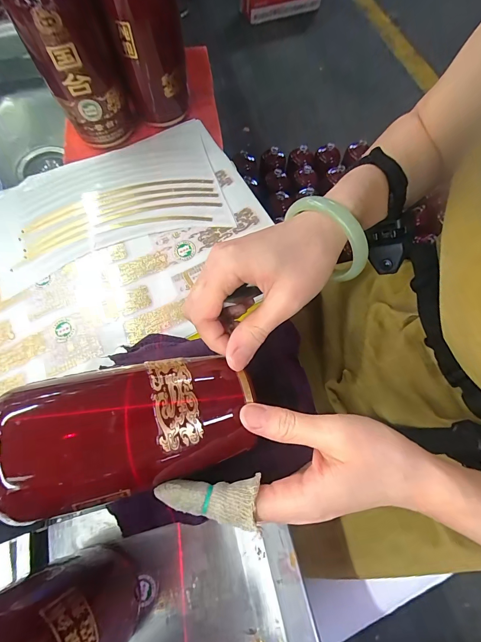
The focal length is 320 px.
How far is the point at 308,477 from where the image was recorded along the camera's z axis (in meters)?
0.19

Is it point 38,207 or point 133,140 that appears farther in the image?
point 133,140

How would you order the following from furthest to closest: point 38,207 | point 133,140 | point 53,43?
point 133,140
point 38,207
point 53,43

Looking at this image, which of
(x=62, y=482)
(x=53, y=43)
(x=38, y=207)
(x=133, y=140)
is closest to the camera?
(x=62, y=482)

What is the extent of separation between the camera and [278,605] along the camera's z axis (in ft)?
0.80

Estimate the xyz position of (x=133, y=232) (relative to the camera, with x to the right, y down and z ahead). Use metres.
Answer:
(-0.125, -0.103, 0.365)

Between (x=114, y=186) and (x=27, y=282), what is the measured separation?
15.4 centimetres

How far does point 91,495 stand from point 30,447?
1.81 inches

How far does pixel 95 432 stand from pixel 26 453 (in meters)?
0.04

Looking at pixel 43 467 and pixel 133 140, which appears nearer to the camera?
pixel 43 467

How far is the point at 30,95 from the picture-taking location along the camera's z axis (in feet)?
2.10

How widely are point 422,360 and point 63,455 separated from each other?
0.34 meters

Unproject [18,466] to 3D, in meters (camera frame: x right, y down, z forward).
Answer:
(-0.128, 0.084, 0.179)

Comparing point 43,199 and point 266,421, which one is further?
point 43,199

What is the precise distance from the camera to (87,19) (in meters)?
0.31

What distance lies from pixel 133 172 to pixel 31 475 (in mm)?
354

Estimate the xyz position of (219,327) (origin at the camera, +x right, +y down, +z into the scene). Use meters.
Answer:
(-0.015, 0.005, 0.223)

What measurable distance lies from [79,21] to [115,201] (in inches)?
6.54

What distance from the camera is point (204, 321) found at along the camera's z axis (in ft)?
0.72

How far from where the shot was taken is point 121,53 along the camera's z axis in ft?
1.14

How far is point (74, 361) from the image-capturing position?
31.4 cm

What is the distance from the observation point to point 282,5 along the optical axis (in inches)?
81.04

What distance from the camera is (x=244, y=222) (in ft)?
1.22
